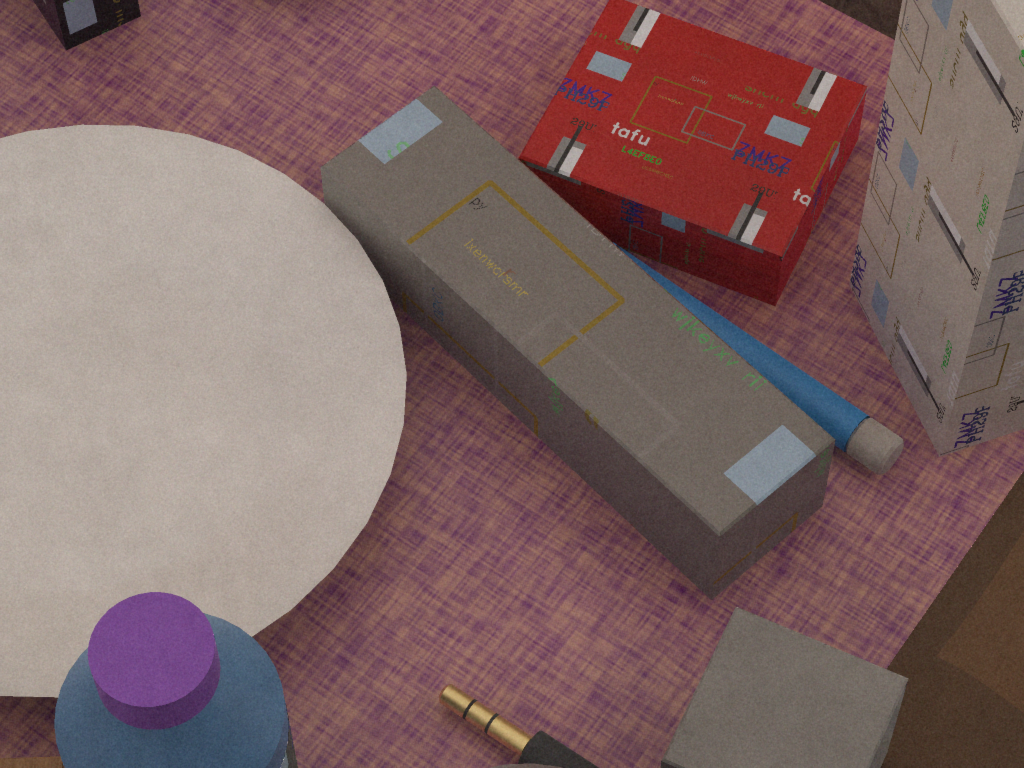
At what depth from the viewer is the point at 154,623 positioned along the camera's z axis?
2.042 feet

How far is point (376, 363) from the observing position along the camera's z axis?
2.554ft

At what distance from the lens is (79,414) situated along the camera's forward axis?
2.587 feet

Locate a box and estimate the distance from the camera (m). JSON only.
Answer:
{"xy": [696, 147], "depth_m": 0.808}

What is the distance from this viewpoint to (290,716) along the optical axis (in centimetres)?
74.1

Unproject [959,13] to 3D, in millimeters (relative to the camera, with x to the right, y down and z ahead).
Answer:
(113, -94, 663)

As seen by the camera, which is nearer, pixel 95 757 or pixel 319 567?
pixel 95 757

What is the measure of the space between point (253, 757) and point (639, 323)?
0.191 metres

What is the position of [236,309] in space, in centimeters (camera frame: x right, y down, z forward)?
(-8.5, -2.3, 80.6)

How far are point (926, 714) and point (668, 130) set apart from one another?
198 millimetres

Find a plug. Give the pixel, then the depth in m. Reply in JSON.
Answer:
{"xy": [511, 733], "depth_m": 0.728}

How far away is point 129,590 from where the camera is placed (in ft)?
2.480

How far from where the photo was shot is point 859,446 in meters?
0.774

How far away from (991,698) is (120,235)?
0.986 ft

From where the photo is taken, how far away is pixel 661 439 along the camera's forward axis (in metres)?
0.740

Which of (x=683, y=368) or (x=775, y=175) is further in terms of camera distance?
(x=775, y=175)

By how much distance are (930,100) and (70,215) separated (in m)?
0.277

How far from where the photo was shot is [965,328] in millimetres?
728

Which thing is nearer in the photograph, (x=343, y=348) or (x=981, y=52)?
(x=981, y=52)
